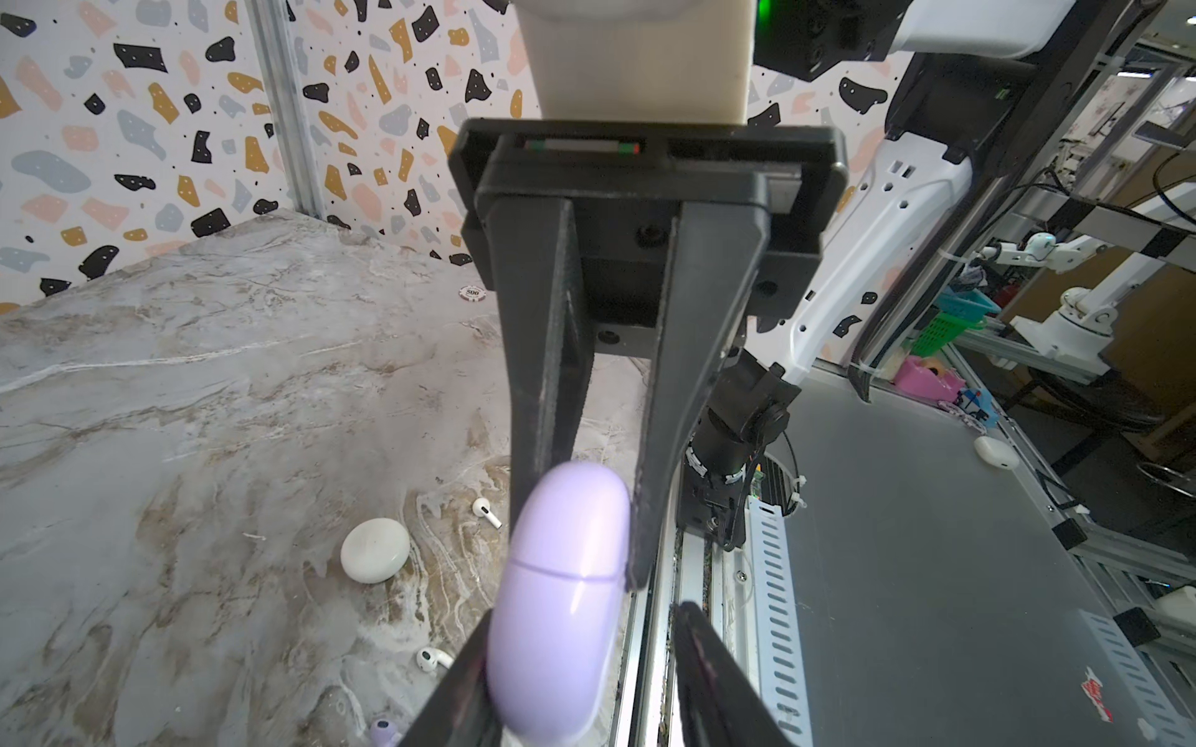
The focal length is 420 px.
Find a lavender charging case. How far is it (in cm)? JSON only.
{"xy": [554, 620], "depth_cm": 6.9}
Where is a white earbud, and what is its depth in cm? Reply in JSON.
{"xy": [483, 512], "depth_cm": 39.1}
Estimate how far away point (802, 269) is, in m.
0.116
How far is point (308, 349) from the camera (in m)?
0.500
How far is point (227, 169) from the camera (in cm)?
64.5
